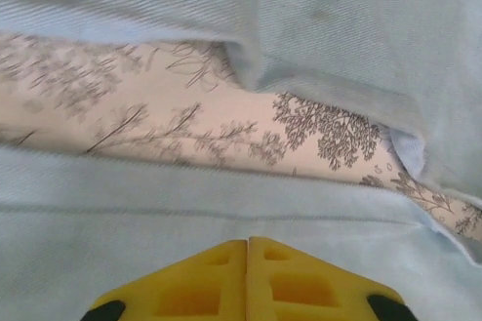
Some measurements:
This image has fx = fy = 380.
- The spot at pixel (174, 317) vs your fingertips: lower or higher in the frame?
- Lower.
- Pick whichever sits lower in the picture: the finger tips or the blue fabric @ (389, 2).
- The finger tips.
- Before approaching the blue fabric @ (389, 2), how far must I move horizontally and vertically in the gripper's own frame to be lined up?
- 93 mm to the right / 33 mm up.
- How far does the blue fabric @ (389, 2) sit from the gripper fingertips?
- Approximately 203 mm.
